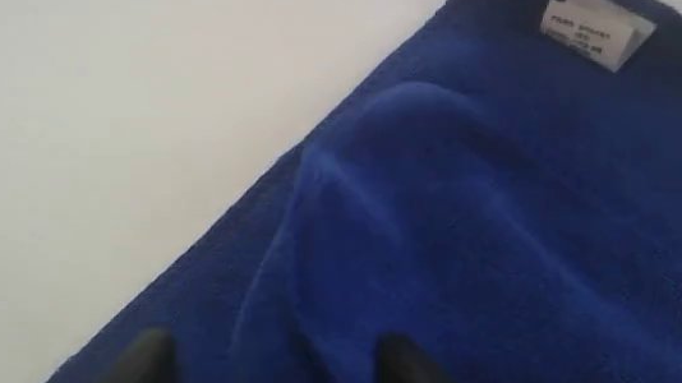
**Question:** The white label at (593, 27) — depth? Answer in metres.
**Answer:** 0.188 metres

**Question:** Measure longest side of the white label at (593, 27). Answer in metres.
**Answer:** 0.029 metres

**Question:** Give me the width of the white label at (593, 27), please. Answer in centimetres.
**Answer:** 1.7 centimetres

